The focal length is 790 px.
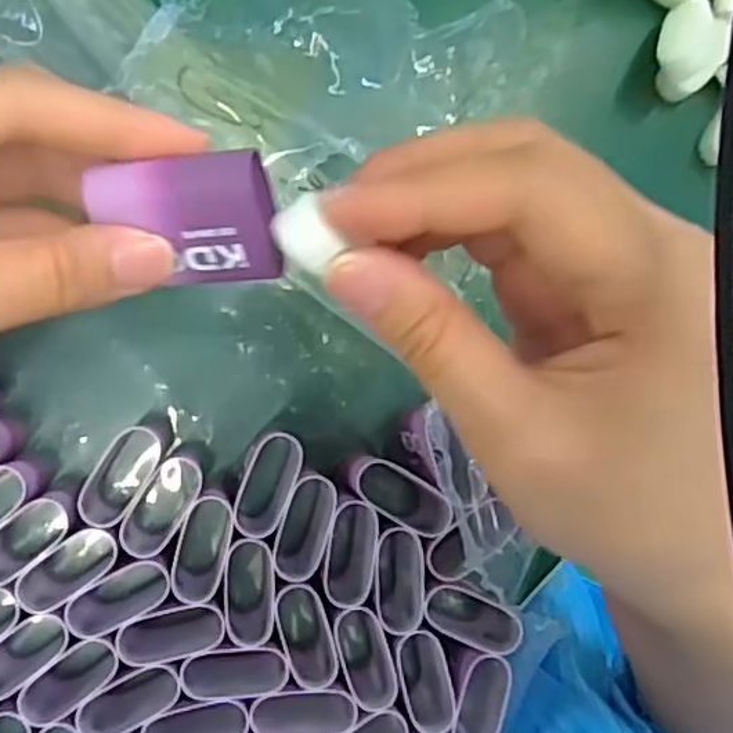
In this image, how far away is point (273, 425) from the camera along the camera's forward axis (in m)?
0.295

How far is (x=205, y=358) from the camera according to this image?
11.48 inches

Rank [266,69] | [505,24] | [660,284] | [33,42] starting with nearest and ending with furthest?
[660,284] < [33,42] < [266,69] < [505,24]

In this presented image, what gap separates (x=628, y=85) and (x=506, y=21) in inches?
2.41

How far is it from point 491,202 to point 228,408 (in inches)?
6.23

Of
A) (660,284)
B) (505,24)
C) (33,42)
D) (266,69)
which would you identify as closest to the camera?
(660,284)

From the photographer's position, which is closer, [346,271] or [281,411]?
[346,271]

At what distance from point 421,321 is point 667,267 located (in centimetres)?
5.0

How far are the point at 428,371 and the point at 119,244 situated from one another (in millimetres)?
77

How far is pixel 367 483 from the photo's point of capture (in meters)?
0.299

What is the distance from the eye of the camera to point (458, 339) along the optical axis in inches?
6.97

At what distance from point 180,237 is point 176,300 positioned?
105mm

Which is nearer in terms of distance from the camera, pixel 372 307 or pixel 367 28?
pixel 372 307

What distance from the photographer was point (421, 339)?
178 mm

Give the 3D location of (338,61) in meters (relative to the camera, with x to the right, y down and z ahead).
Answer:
(-0.011, -0.110, 0.290)

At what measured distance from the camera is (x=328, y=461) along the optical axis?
29.9 cm

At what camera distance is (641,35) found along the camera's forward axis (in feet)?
1.070

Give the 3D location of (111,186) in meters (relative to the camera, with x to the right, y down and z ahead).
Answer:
(-0.060, -0.042, 0.181)

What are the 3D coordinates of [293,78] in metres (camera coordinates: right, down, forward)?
(-0.026, -0.101, 0.281)

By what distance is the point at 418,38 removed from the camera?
0.300 meters

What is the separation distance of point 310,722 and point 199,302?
0.152 meters

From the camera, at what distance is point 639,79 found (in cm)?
33.0

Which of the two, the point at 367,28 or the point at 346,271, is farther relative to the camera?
the point at 367,28
